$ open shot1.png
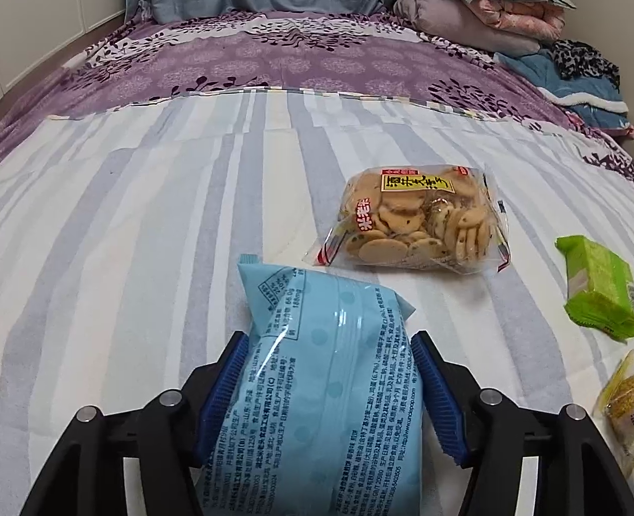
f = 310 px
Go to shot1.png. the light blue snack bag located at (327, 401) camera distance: 8 centimetres.
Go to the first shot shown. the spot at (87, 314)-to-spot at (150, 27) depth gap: 67 centimetres.
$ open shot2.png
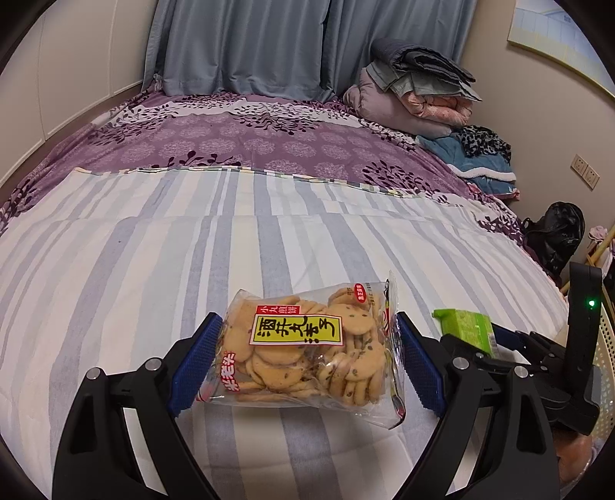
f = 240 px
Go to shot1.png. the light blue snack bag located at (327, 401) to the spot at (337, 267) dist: 9 centimetres.
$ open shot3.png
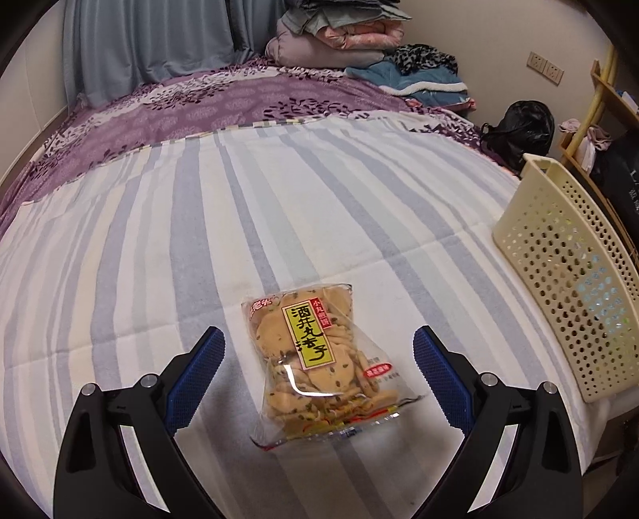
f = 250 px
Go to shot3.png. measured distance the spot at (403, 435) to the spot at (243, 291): 14 centimetres.
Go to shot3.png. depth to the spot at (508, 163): 62 centimetres.
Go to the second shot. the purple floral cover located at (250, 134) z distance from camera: 63 centimetres.
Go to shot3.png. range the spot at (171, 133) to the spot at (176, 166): 32 centimetres.
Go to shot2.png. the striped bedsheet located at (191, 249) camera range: 23 centimetres.
